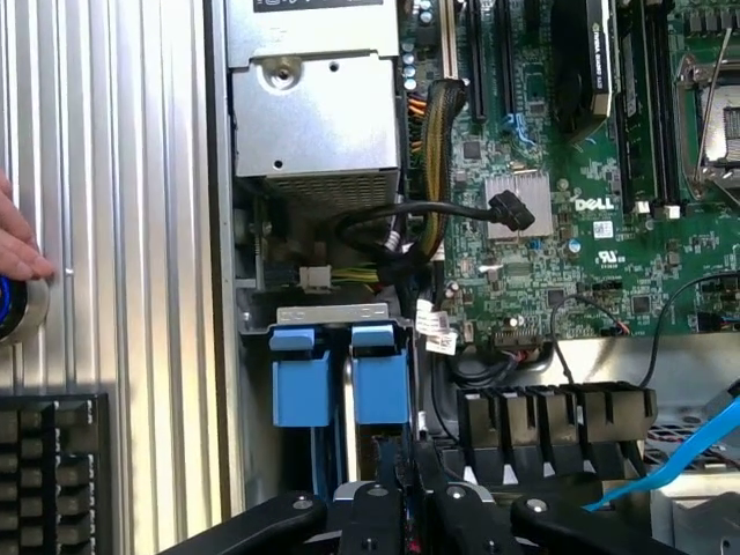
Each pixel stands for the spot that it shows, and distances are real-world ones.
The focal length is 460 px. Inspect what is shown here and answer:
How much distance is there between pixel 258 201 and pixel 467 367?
19.0 cm

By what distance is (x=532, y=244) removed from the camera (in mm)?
309

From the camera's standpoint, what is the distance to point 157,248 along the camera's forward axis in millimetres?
349

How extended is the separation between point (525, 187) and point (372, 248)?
0.112m

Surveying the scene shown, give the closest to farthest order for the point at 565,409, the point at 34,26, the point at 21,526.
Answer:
the point at 565,409 < the point at 21,526 < the point at 34,26

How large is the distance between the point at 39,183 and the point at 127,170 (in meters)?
0.070

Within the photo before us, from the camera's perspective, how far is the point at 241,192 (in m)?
0.182

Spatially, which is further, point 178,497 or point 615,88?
point 178,497

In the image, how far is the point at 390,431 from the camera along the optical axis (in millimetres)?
185

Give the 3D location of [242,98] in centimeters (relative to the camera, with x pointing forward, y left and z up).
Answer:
(17.6, 4.9, 7.1)

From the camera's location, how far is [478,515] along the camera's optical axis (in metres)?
0.095

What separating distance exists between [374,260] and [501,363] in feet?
0.363

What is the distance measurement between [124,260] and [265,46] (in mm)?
241

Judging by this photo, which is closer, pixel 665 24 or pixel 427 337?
pixel 427 337

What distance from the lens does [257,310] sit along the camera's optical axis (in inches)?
7.39

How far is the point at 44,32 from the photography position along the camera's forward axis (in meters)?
0.357

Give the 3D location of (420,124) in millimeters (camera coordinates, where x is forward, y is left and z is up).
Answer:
(295, -33, 103)

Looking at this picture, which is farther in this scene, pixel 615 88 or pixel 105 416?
pixel 105 416

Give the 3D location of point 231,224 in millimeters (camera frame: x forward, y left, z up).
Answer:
(172, 52, 22)

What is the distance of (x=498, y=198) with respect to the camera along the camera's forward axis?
0.816 ft

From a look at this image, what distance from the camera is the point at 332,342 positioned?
0.191 meters

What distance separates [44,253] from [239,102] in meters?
0.271

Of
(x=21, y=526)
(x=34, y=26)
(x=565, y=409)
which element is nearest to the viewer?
(x=565, y=409)
